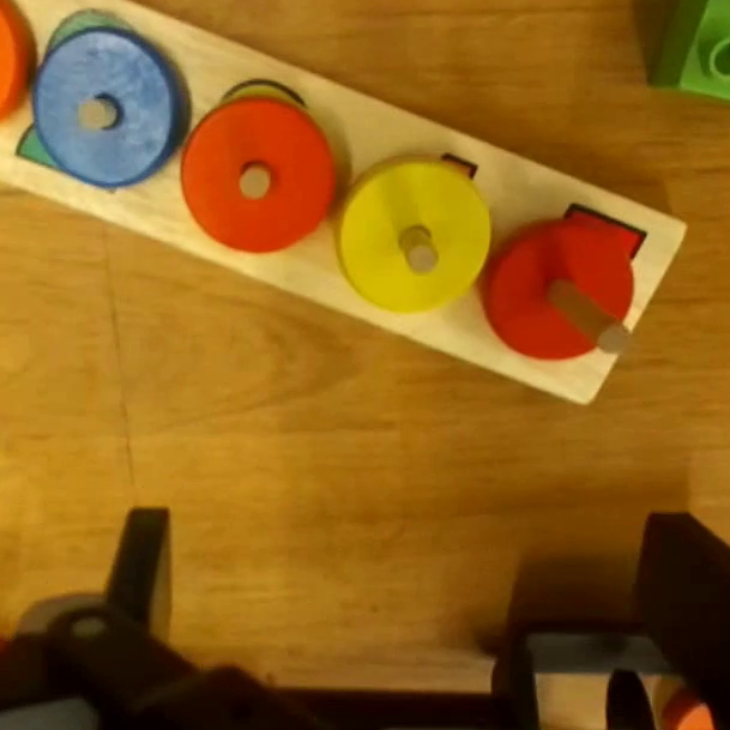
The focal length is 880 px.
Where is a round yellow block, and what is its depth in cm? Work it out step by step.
Pixel: (412, 230)
Opposite edges: (337, 235), (490, 235)
Apparent size = 490 − 337 = 153 px
True size ≈ 3.8 cm
Distance = focal length × true size / apparent size = 880 × 3.8 / 153 = 21.9 cm
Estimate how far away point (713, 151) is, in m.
0.229
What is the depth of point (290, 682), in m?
0.299
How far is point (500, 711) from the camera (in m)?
0.263
